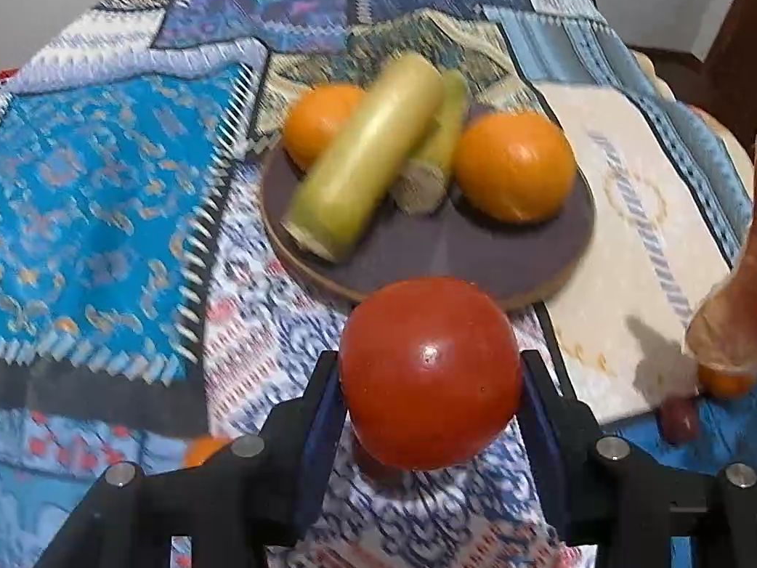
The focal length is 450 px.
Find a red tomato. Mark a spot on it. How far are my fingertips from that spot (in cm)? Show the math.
Where the fingertips would meet: pixel (432, 364), depth ≈ 13.1 cm
Red tomato: pixel (429, 362), depth ≈ 9.2 cm
Forward = object depth − fingertip depth = 9.2 − 13.1 = -3.9 cm
Right of the fingertips ≈ -0.1 cm
Down from the fingertips ≈ -1.1 cm
Straight-line distance = √(forward² + right² + down²) = √((-3.9)² + (-0.1)² + (-1.1)²) = 4.1 cm
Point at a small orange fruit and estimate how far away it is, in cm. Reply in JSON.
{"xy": [513, 165], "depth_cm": 22.8}
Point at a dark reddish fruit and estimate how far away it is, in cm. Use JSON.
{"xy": [679, 410], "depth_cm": 19.0}
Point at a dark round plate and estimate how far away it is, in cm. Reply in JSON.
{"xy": [513, 263], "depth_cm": 23.5}
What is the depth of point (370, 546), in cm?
14.7
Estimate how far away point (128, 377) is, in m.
0.171
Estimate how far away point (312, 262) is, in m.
0.209
